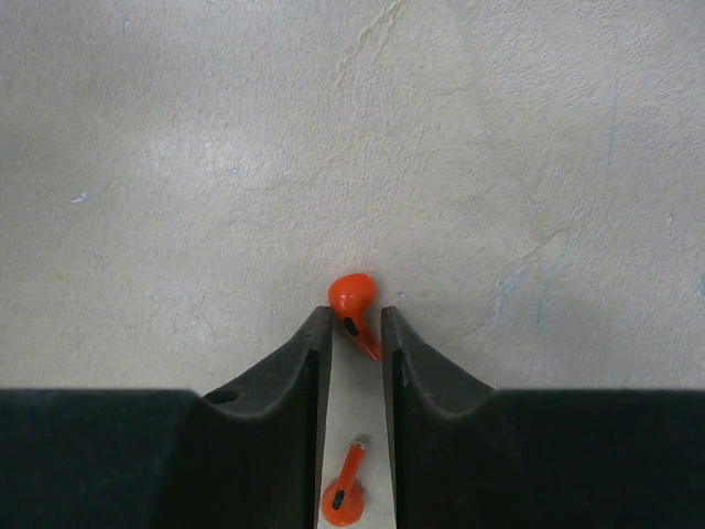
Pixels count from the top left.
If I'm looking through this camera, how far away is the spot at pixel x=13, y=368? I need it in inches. The spot at pixel x=13, y=368 sits about 6.5 inches away.
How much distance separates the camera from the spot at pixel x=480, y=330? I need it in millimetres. 154 millimetres or so.
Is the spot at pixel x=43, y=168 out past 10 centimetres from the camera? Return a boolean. True
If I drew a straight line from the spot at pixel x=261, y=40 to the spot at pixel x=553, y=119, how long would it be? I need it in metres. About 0.097 metres apart.
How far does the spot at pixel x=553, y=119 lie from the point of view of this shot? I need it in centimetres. 13.8 centimetres.
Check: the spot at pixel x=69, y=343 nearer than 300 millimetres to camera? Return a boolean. True
